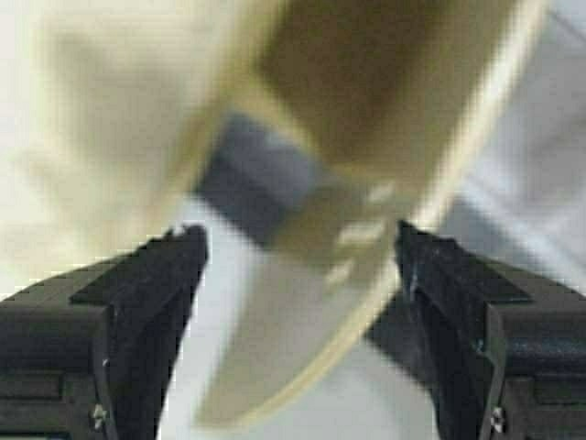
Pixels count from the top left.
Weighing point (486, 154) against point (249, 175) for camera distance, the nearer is point (486, 154).
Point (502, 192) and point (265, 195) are 17.9 in apart.
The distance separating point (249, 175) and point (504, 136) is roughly 19.7 in.
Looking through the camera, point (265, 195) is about 47.0 in away.
